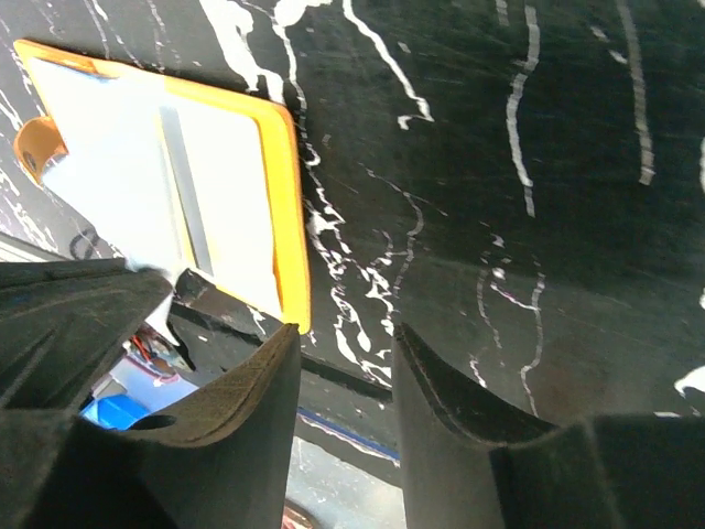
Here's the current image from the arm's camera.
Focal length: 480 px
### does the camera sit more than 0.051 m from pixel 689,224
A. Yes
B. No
A

